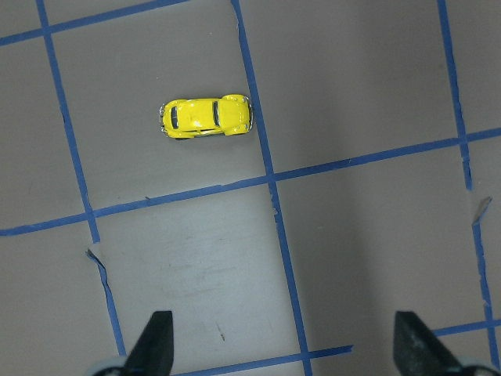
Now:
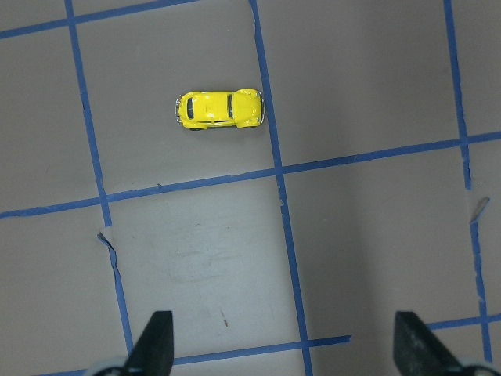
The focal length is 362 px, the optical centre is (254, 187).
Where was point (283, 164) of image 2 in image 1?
[275, 171]
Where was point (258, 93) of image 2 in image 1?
[245, 98]
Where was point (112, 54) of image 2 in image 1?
[91, 63]
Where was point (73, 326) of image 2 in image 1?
[66, 346]
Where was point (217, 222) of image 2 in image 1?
[208, 234]
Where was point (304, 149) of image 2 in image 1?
[296, 154]
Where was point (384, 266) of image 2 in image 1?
[384, 273]
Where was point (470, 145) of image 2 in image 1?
[469, 143]
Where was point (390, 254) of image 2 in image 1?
[390, 260]
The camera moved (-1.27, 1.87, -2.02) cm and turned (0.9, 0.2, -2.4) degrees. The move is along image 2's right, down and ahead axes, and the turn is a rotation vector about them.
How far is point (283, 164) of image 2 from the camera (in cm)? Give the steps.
In image 1: (275, 171)
Lens distortion: small
Corrected for the turn = (275, 171) rotated by (-0.9, -0.2, 2.4) degrees = (274, 178)
Shift in y = 178 - 164 = 14 px
Pixels from centre = 178 - 187 = -9 px
Depth = (focal length · move down - pixels from centre · move ahead) / shift = (362 · 1.87 - (-9) · (-2.02)) / 14 = (676.94 - 18.18) / 14 = 658.76 / 14 = 47.1 cm
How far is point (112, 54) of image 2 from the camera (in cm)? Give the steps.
In image 1: (91, 63)
Lens distortion: small
Corrected for the turn = (91, 63) rotated by (-0.9, -0.2, 2.4) degrees = (96, 62)
Shift in x = 96 - 112 = -16 px
Pixels from centre = 96 - 254 = -158 px
Depth = (focal length · move right - pixels from centre · move ahead) / shift = (362 · (-1.27) - (-158) · (-2.02)) / (-16) = (-459.74 - 319.16) / (-16) = -778.9 / (-16) = 48.7 cm
